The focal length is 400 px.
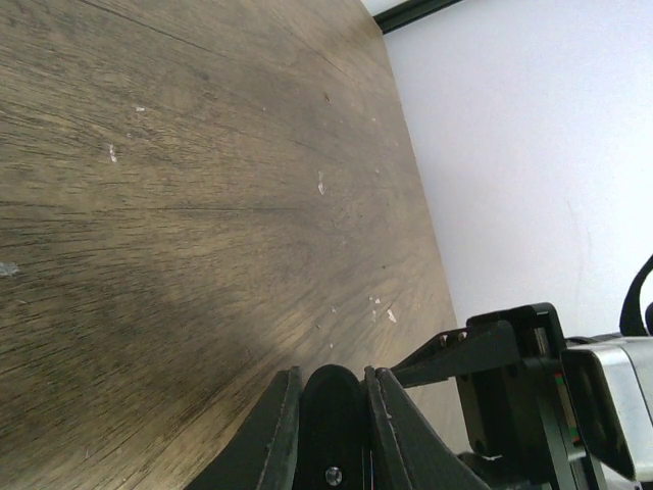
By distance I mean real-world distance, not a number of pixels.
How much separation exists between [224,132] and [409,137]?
62.9 cm

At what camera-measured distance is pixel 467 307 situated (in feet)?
2.573

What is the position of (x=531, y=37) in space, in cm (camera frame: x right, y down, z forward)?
(34.7, -36.6, 68.5)

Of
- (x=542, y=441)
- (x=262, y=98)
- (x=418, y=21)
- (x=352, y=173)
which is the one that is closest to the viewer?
(x=542, y=441)

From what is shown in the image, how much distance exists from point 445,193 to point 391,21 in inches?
13.17

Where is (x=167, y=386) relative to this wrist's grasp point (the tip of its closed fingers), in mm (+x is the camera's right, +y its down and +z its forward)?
(-51, 8, 27)

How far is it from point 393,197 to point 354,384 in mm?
421

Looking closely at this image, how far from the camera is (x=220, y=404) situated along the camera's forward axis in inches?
5.55

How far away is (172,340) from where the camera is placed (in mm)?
128

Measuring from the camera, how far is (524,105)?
27.62 inches

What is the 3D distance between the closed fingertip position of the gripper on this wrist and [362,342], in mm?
191

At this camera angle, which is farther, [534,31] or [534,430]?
[534,31]

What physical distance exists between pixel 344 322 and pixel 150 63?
0.180 metres

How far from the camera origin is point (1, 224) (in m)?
0.091

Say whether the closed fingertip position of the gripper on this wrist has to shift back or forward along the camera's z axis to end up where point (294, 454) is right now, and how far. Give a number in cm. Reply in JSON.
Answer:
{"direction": "back", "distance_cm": 3.6}

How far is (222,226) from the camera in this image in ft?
0.544

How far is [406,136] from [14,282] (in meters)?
0.677

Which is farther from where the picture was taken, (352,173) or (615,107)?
(615,107)

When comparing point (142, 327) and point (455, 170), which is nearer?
point (142, 327)

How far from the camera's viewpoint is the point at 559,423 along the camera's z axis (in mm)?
178

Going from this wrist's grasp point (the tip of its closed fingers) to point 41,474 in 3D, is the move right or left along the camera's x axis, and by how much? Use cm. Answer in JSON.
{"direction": "left", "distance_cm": 6.4}

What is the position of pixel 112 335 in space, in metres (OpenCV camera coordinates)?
(-0.060, 0.024, 0.109)

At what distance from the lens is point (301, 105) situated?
280mm

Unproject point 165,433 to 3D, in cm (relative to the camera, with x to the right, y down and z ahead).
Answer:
(-4.9, 5.5, 11.7)

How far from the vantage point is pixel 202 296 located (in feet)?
0.477

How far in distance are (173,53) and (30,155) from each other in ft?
0.278

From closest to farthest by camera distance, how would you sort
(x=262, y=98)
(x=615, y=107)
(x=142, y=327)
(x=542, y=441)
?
1. (x=142, y=327)
2. (x=542, y=441)
3. (x=262, y=98)
4. (x=615, y=107)
